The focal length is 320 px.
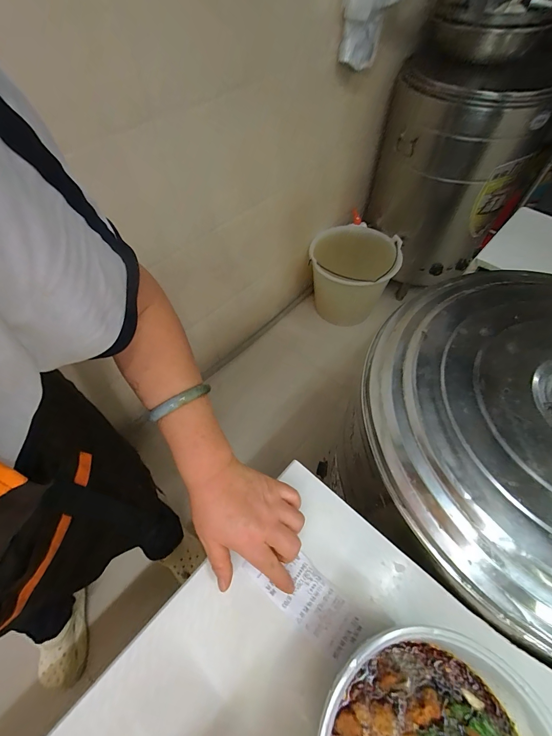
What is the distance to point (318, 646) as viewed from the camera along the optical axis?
0.315 meters

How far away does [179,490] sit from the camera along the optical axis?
1.177m

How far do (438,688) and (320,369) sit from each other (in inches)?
44.42

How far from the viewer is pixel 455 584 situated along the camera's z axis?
1.083 feet

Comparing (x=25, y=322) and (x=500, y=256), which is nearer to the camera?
(x=25, y=322)

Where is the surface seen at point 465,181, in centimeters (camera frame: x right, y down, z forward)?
(70.3, -69.2, 118.2)

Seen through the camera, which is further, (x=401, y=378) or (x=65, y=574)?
(x=65, y=574)

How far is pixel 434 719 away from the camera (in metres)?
0.240

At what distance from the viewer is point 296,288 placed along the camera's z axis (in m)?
1.426

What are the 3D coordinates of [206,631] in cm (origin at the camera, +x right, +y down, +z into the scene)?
(-7.2, 27.4, 32.9)

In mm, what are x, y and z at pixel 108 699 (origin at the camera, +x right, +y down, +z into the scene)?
(-159, 315, 302)

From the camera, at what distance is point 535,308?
1.523ft

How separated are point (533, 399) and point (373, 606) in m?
0.308

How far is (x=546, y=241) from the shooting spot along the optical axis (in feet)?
2.309

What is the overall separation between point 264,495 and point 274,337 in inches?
44.59

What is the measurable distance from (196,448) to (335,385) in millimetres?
1028

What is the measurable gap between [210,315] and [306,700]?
3.774 ft

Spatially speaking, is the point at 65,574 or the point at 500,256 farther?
the point at 65,574

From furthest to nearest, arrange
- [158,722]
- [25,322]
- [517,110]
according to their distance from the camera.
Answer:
[517,110], [158,722], [25,322]

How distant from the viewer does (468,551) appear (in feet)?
1.057

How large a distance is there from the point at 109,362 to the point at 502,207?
1615mm

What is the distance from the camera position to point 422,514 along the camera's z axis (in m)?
0.344

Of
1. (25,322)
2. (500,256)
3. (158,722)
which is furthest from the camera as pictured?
(500,256)
